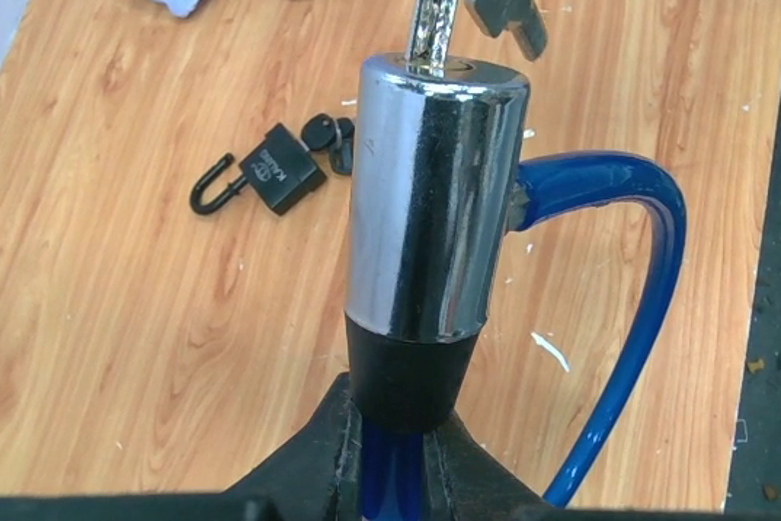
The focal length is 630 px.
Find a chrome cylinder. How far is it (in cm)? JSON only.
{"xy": [439, 115], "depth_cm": 8.1}
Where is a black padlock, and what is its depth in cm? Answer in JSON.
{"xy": [281, 172], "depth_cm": 46.7}
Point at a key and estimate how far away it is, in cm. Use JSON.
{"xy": [501, 2], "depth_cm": 9.3}
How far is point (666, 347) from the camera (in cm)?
37.9
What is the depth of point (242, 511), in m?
0.034
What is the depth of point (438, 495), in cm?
8.2
